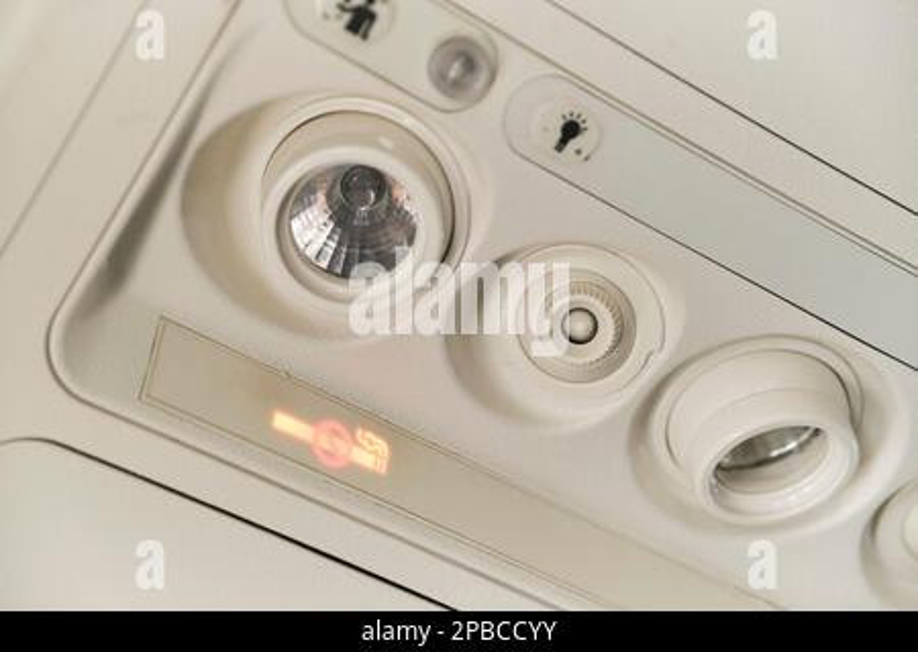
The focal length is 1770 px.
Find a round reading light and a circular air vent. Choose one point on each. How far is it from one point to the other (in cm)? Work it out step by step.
Round reading light: pixel (757, 432), depth ≈ 46.9 cm
Circular air vent: pixel (564, 335), depth ≈ 47.5 cm
Gap across the image ≈ 5.7 cm
Depth gap = 47.5 - 46.9 = 0.6 cm
Total distance = √(gap across the image² + depth gap²) = √(5.7² + 0.6²) = 5.7 cm
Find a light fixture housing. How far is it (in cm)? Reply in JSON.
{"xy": [345, 206], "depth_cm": 46.5}
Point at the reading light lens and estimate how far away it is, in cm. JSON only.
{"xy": [351, 221], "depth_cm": 46.6}
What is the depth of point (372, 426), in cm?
47.5
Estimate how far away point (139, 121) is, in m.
0.433
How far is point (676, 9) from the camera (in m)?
0.425
